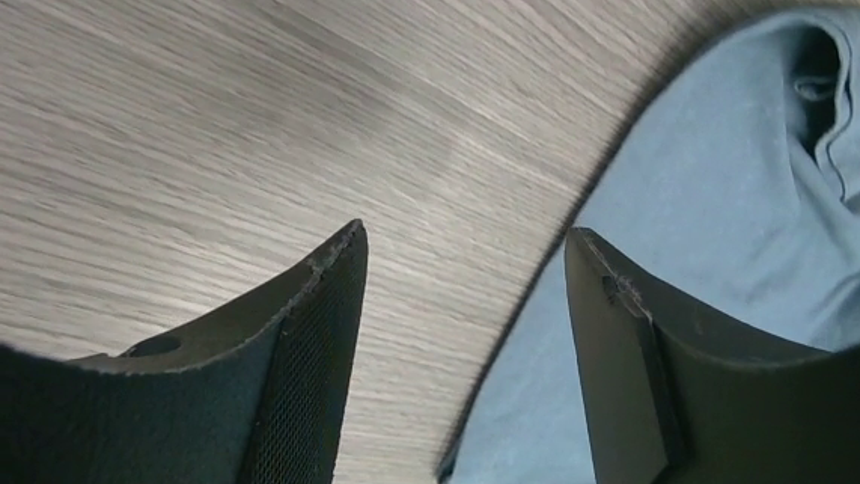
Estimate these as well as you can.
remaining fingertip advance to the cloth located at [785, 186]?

10.1 cm more.

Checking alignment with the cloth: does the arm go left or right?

It's right for the cloth.

